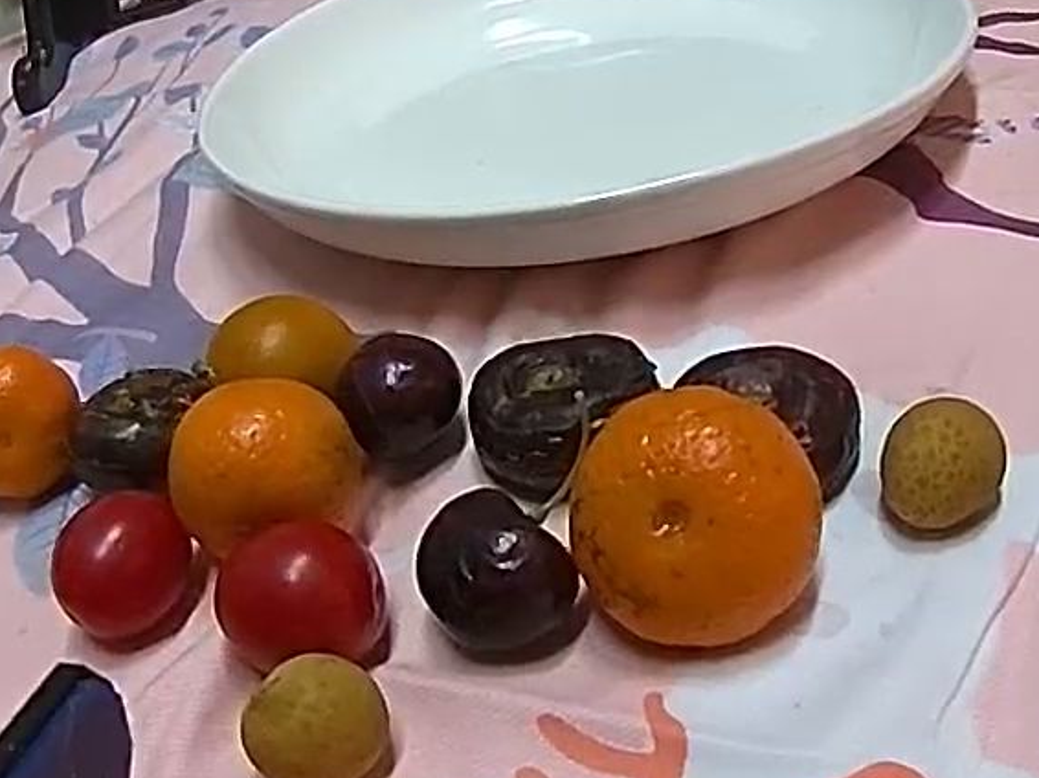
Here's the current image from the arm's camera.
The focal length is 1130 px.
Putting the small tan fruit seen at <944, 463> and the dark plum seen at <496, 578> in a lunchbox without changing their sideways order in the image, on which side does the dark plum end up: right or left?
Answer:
left
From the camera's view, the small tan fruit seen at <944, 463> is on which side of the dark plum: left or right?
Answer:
right
